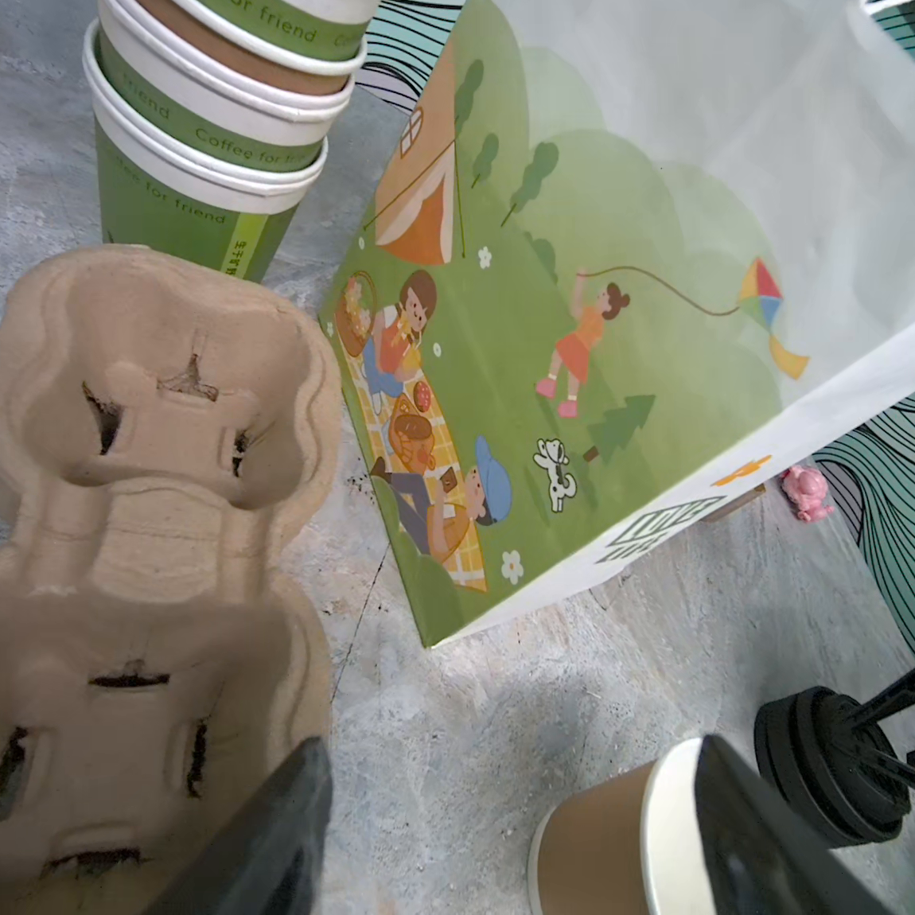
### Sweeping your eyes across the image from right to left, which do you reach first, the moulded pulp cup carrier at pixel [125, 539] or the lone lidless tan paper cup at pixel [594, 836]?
the lone lidless tan paper cup

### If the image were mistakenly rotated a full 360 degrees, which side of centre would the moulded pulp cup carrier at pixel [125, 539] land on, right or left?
left

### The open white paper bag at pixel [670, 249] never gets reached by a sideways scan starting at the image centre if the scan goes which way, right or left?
left

